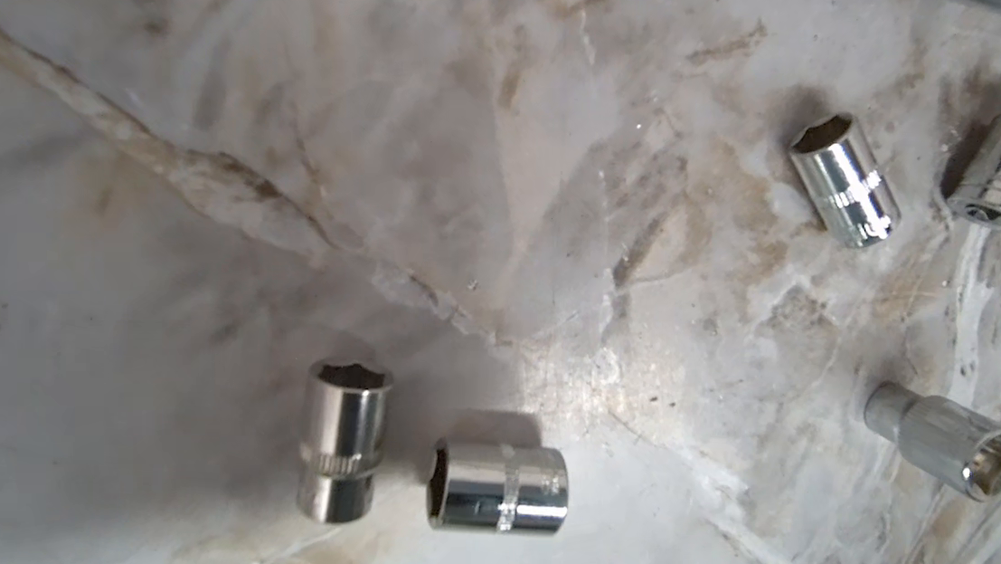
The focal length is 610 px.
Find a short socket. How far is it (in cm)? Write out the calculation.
Position in the image: (849, 192)
Opposite edges: (815, 125), (876, 242)
Span in pixels = sqrt((876 - 815)**2 + (242 - 125)**2) = 132 px
Physical span ~ 2.7 cm
Distance from the camera = focal length * physical span / span in pixels = 610 * 2.7 / 132 = 12.5 cm
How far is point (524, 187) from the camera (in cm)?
12.0
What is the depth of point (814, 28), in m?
0.13
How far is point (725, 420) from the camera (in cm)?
14.5
